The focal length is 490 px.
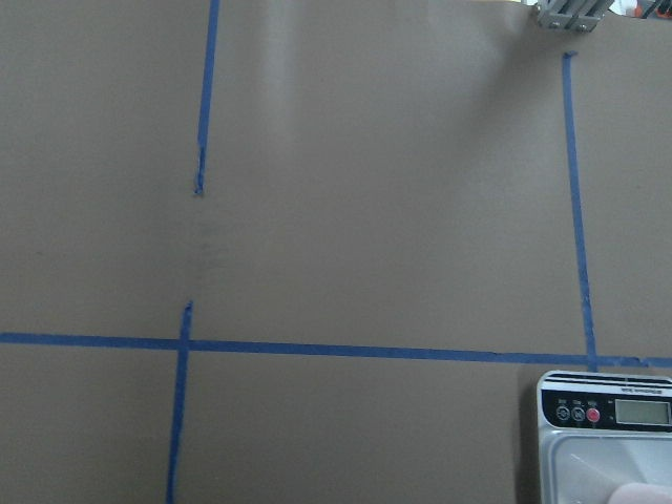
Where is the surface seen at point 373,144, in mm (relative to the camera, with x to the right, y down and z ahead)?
(39, -117, 517)

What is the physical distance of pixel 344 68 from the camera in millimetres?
532

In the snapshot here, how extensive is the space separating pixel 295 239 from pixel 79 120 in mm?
253

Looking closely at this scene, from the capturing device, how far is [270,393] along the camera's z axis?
45.7 centimetres

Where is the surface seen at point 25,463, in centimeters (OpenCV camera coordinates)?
(-27.4, 18.4, 42.8)

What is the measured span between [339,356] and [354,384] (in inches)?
1.17

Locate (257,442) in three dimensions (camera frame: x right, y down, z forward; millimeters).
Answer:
(-72, 172, 447)

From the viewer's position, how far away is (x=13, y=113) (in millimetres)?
493

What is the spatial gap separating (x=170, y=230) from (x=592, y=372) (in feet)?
1.447

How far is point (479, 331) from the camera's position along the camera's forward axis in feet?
1.588

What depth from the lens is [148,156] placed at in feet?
1.622

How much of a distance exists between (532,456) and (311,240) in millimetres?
296

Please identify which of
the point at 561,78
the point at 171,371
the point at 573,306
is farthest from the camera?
the point at 561,78

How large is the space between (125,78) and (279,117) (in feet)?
0.543

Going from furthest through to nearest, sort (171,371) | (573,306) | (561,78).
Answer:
1. (561,78)
2. (573,306)
3. (171,371)

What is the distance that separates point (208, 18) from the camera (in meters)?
0.531

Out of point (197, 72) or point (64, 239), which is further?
point (197, 72)

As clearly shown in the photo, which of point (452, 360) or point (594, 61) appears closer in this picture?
point (452, 360)

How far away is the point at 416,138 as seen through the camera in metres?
0.522

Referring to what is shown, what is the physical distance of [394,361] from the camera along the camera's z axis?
47.2cm

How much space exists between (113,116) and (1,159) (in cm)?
11.6

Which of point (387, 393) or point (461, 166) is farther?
point (461, 166)

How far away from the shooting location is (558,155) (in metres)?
0.529
